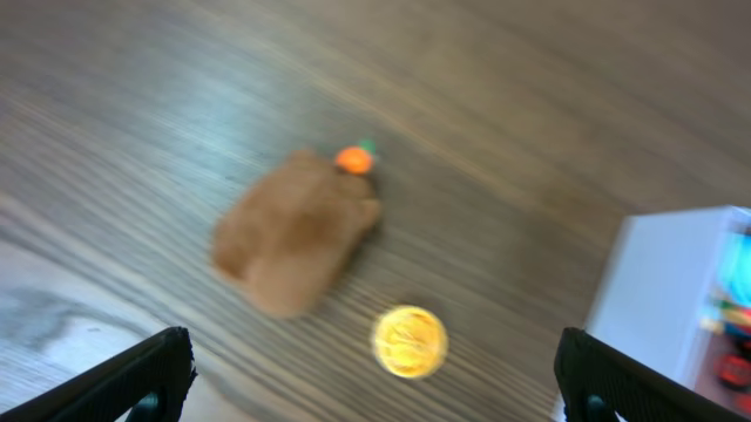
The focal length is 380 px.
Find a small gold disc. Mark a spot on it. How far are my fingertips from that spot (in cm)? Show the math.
Where the fingertips would meet: pixel (373, 346), depth ≈ 9.5 cm
Small gold disc: pixel (410, 341), depth ≈ 27.9 cm
Ahead = object depth − fingertip depth = 27.9 − 9.5 = 18.4 cm
Right of the fingertips ≈ 2.5 cm
Down from the fingertips ≈ 6.2 cm
Straight-line distance = √(ahead² + right² + down²) = √(18.4² + 2.5² + 6.2²) = 19.6 cm
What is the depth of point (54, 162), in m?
0.278
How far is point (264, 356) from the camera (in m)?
0.286
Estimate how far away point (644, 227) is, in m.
0.315
